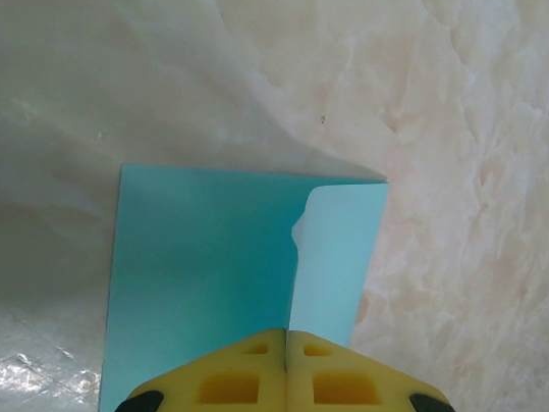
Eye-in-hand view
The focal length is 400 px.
between pixel x=480, y=40 and pixel x=77, y=375 which is further from camera
Pixel x=480, y=40.
Tell me how far it is between pixel x=115, y=43 and pixel x=480, y=40.
About 147 mm.
Please report the distance between the lens and pixel x=179, y=174.
About 99 mm.
